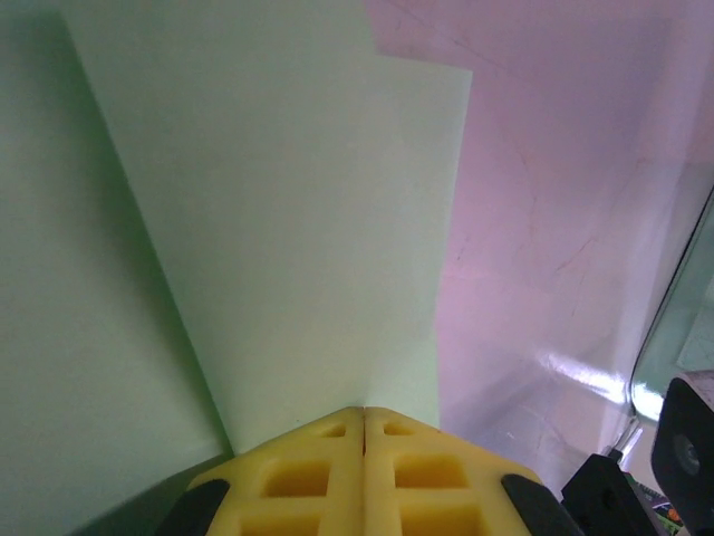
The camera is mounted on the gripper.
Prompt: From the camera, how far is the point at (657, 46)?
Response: 175 millimetres.

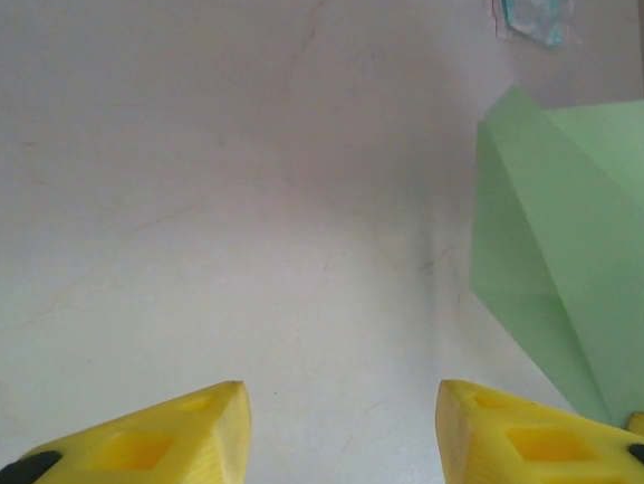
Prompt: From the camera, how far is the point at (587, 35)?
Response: 452 millimetres.

